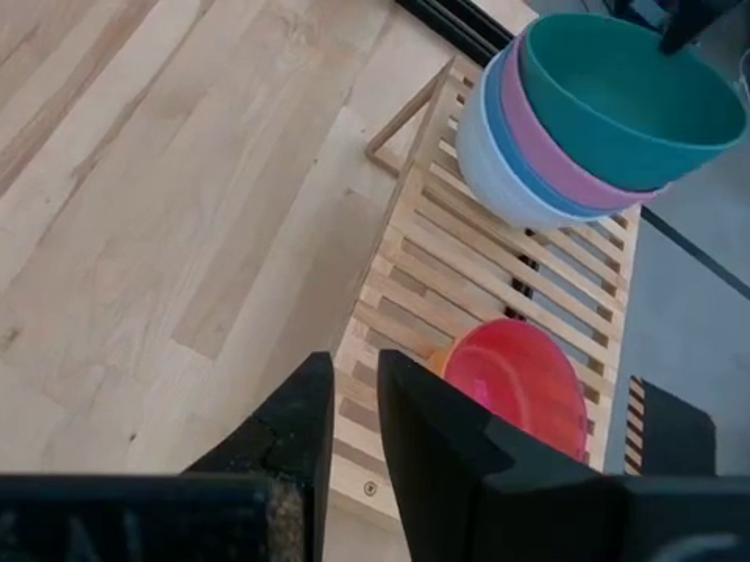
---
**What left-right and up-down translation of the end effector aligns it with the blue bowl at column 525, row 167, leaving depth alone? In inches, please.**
Right 5.5 in, up 0.4 in

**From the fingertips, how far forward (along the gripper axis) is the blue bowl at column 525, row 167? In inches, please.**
Roughly 9.9 in

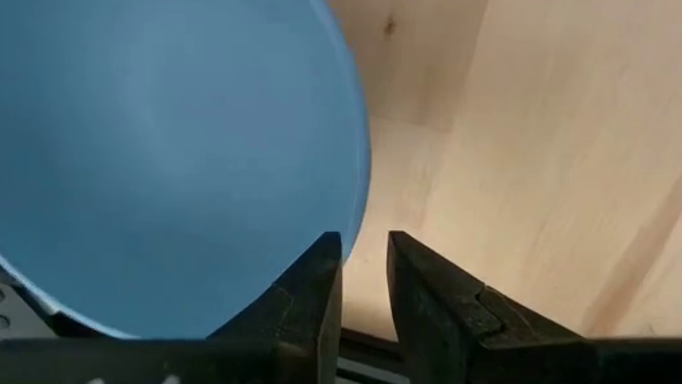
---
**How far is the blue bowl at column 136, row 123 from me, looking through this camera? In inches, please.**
Roughly 7.2 in

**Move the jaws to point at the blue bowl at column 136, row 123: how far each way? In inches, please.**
Left 3.8 in, up 0.6 in

